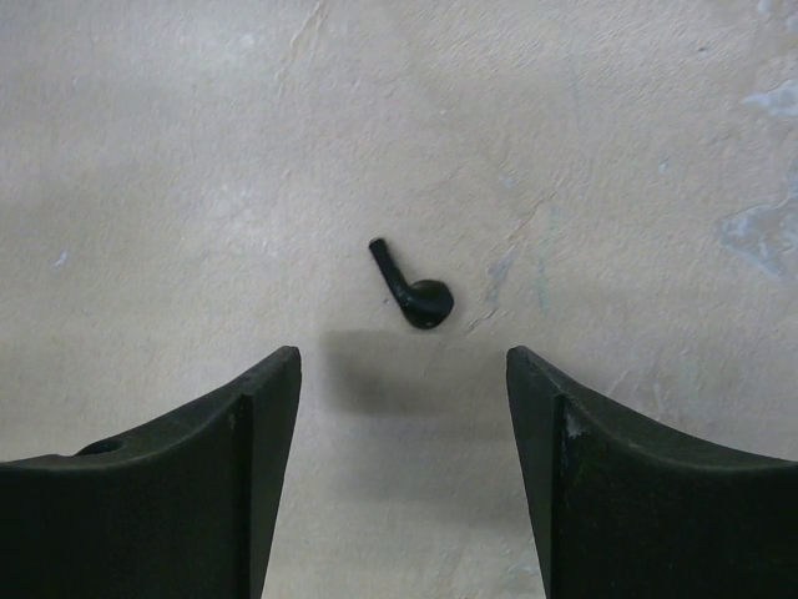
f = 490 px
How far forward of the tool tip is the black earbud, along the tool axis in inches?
About 0.5 inches.
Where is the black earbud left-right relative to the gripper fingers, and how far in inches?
Right 0.3 inches.
